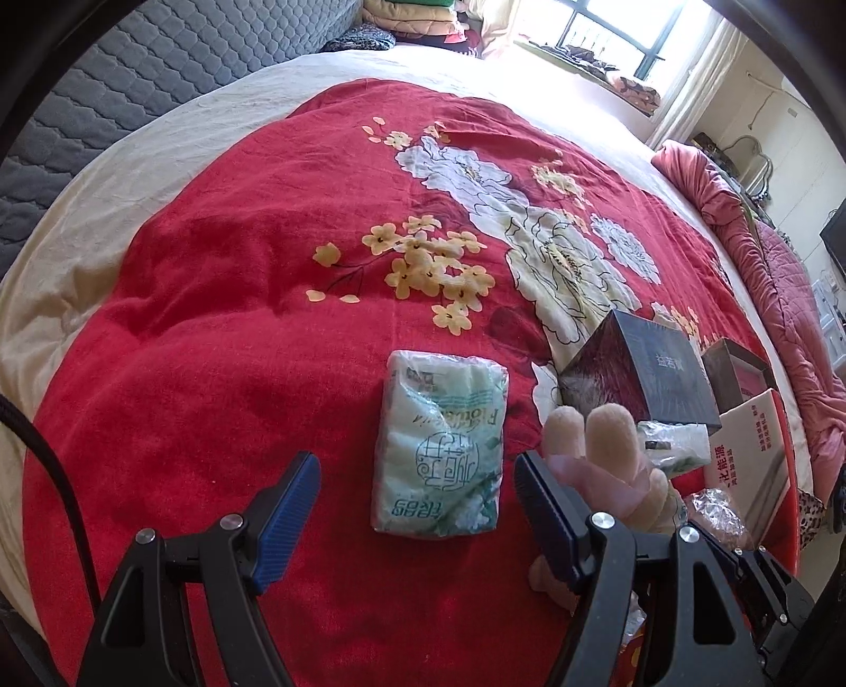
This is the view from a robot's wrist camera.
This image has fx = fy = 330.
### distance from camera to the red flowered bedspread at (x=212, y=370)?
approximately 5.0 inches

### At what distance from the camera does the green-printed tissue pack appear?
approximately 4.8 inches

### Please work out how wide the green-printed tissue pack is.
approximately 2.0 inches

